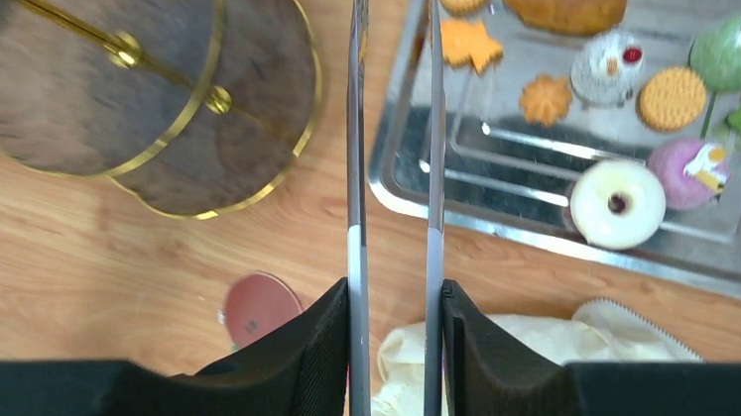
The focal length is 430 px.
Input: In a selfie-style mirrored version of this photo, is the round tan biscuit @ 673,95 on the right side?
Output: no
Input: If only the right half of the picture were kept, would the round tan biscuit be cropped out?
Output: no
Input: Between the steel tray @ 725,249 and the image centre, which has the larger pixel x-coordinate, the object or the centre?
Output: the object
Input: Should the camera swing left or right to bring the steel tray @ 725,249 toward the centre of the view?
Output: right
